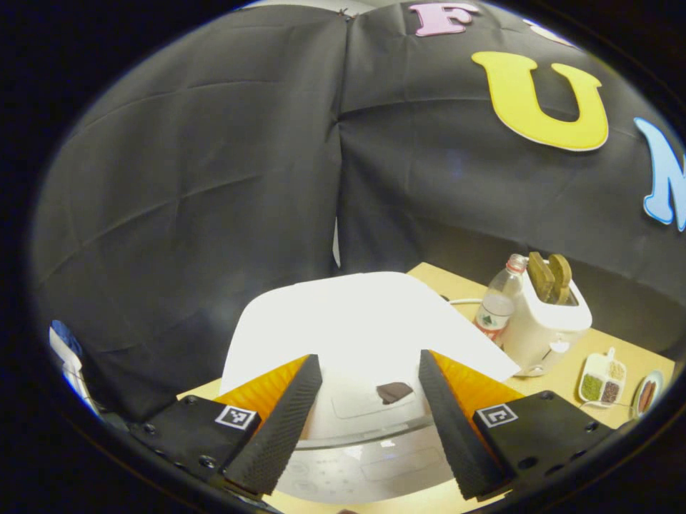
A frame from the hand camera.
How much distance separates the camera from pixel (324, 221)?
Pixel (324, 221) sits 65.8 centimeters from the camera.
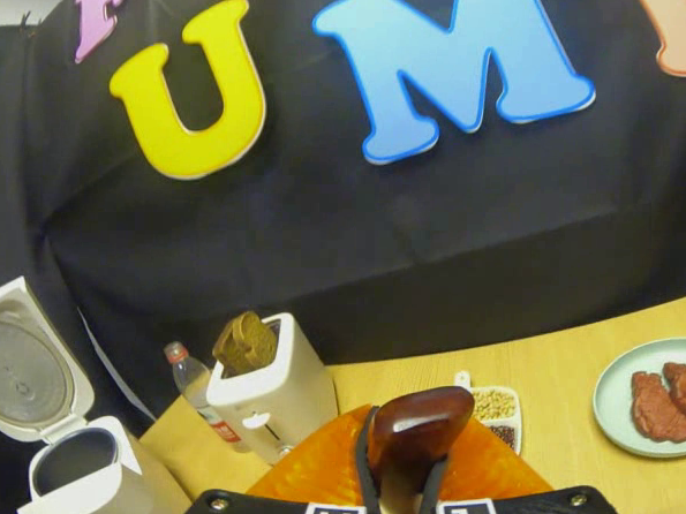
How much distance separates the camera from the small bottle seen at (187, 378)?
The small bottle seen at (187, 378) sits 43.9 centimeters from the camera.
